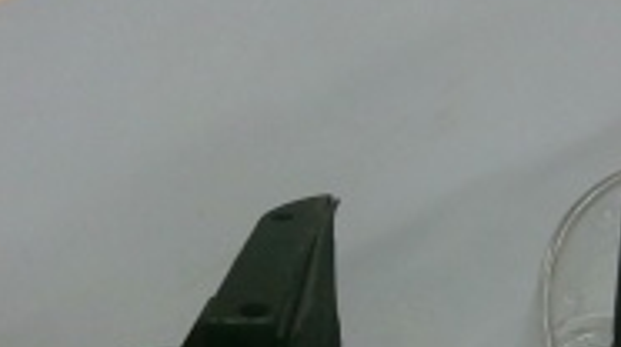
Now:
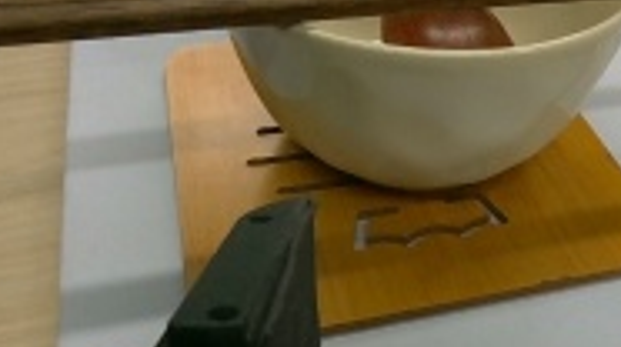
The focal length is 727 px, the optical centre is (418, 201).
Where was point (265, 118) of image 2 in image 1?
out of view
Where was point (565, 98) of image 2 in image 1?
out of view
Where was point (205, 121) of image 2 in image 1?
out of view
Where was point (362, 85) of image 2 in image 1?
out of view
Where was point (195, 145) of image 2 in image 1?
out of view
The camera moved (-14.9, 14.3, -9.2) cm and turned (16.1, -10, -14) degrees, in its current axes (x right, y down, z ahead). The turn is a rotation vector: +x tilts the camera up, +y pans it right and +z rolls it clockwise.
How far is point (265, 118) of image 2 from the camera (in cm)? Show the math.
Match in image 1: out of view, so can't triangulate
Depth by eye ≈ 24.5 cm
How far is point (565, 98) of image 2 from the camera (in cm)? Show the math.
Match in image 1: out of view, so can't triangulate
Depth by eye ≈ 18.5 cm
